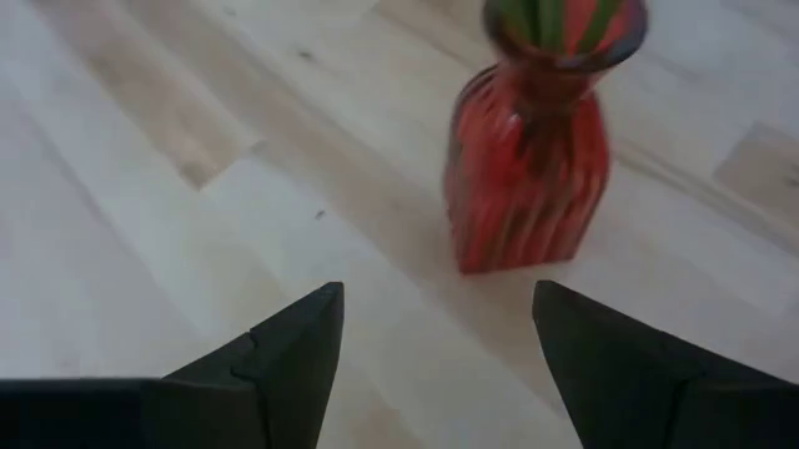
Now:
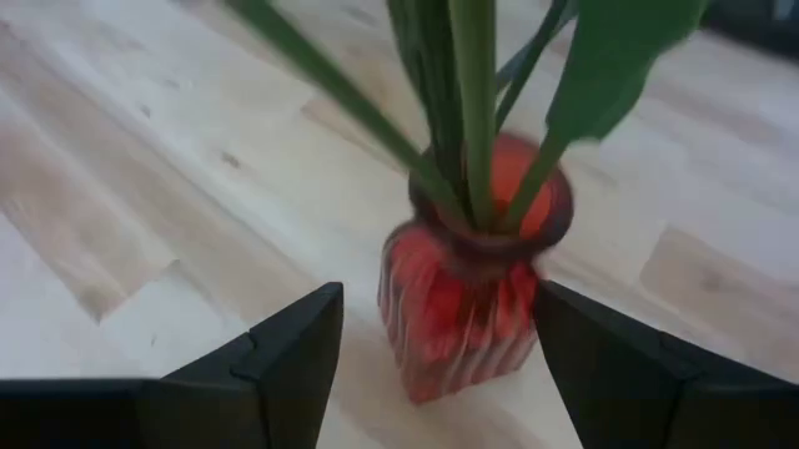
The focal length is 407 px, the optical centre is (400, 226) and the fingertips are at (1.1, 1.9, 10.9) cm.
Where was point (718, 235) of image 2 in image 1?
out of view
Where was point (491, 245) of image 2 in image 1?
[568, 61]
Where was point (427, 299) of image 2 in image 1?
[489, 152]
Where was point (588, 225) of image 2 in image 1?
[663, 120]
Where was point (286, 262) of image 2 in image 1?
[356, 144]
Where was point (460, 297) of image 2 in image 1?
[520, 141]
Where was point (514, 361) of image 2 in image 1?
[566, 244]
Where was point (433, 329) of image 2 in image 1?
[491, 187]
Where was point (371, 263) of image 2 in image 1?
[434, 144]
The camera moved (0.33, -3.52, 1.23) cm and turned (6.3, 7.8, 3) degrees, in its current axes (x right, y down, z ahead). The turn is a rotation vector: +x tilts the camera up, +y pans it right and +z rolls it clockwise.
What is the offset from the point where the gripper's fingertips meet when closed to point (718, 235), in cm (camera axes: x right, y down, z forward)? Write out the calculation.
Same point in image 1: out of view, so can't triangulate
Depth by eye ~ 20.9 cm
Right of the camera ~ 16.5 cm
Down from the camera ~ 0.5 cm
Offset = (right, down, depth) - fingertips = (16.5, 0.5, 20.9) - (1.1, 1.9, 10.9) = (15.4, -1.4, 10.0) cm
Between the fingers? no
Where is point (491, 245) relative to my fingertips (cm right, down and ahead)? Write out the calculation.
Same point in image 1: (568, 61)
Lens distortion: small
Without the rotation = (568, 61) rotated by (-6.3, -7.8, -3) degrees = (494, 110)
Disparity in y = 110 - 245 = -135 px
Pixels from centre = 110 - 226 = -116 px
Depth = (focal length * move down - pixels from centre * move ahead) / disparity = (407 * (-3.52) - (-116) * 1.23) / (-135) = (-1432.64 - (-142.68)) / (-135) = -1289.96 / (-135) = 9.6 cm
Right of the camera = (x - centre x) * depth / focal length = (491 - 400) * 9.6 / 407 = 2.1 cm
Down from the camera = (y - centre y) * depth / focal length = (245 - 226) * 9.6 / 407 = 0.4 cm
Offset = (right, down, depth) - fingertips = (2.1, 0.4, 9.6) - (1.1, 1.9, 10.9) = (1.0, -1.5, -1.3) cm
Between the fingers? maybe
